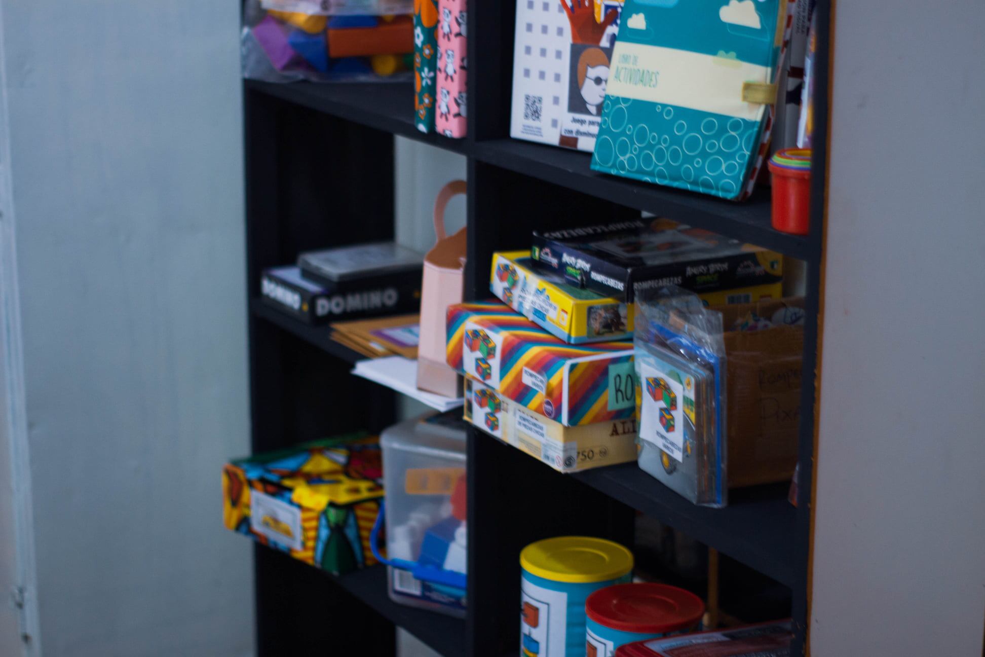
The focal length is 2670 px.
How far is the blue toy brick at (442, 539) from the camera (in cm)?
329.9
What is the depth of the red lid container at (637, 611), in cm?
291.6
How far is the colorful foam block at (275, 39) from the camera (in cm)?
342.7
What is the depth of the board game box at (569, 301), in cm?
290.2
